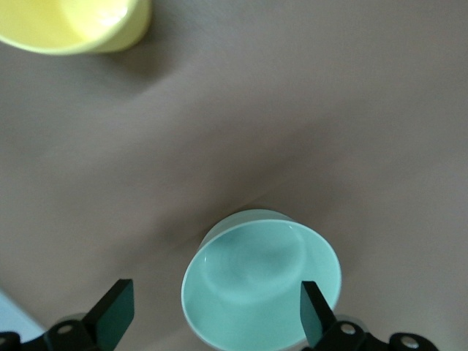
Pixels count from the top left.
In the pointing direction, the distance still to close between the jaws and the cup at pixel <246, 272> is 85mm.
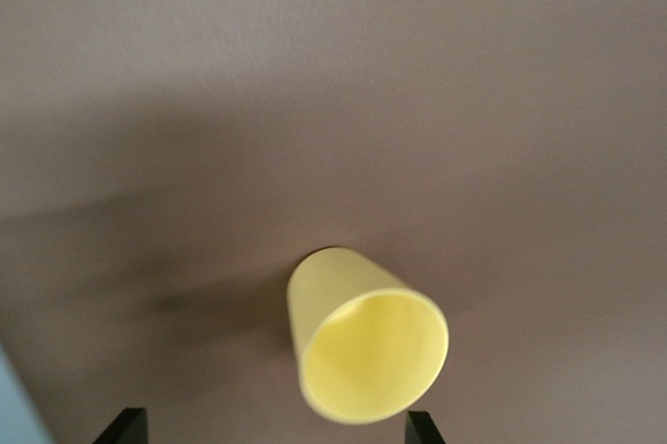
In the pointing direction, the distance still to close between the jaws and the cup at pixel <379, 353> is 94mm.
